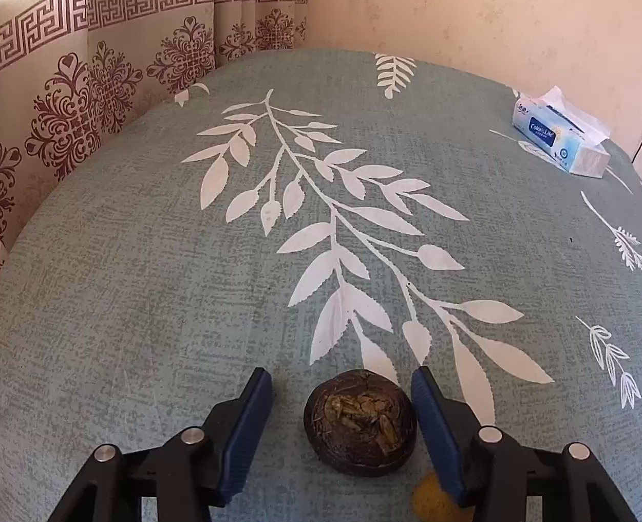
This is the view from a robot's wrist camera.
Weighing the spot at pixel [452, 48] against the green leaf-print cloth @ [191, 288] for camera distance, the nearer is the green leaf-print cloth @ [191, 288].
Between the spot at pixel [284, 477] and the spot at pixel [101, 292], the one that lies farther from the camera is the spot at pixel [101, 292].
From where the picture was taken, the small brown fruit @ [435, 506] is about 3 inches away.
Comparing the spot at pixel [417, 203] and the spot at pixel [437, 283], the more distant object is the spot at pixel [417, 203].
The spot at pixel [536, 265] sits 7 inches from the camera.
